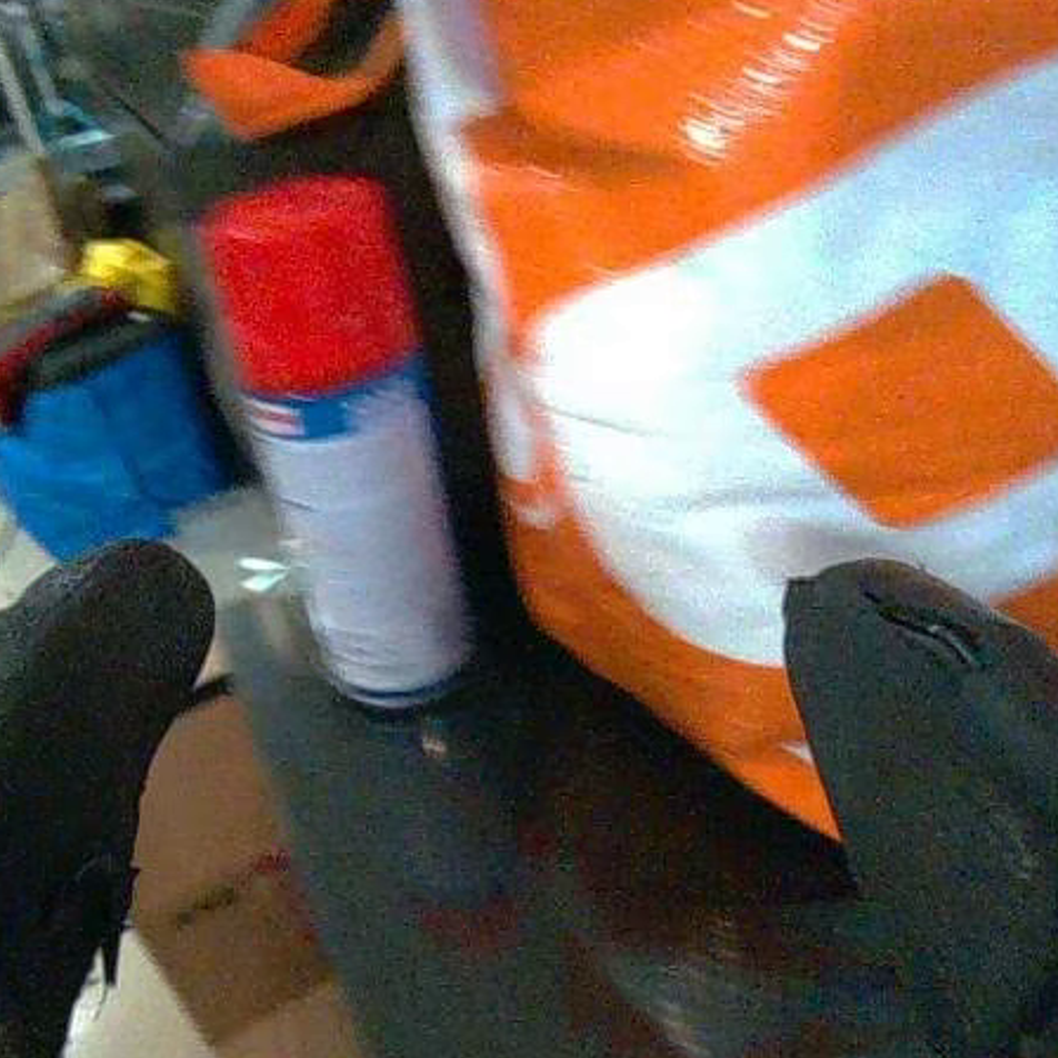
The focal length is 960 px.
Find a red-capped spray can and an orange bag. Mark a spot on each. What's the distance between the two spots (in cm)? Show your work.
Red-capped spray can: pixel (301, 253), depth ≈ 27.8 cm
Orange bag: pixel (811, 225), depth ≈ 19.7 cm
Gap across the image ≈ 11.7 cm
Depth gap = 27.8 - 19.7 = 8.1 cm
Total distance = √(gap across the image² + depth gap²) = √(11.7² + 8.1²) = 14.2 cm
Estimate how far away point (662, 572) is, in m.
0.26
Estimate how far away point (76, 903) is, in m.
0.07
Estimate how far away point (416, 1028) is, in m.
0.29
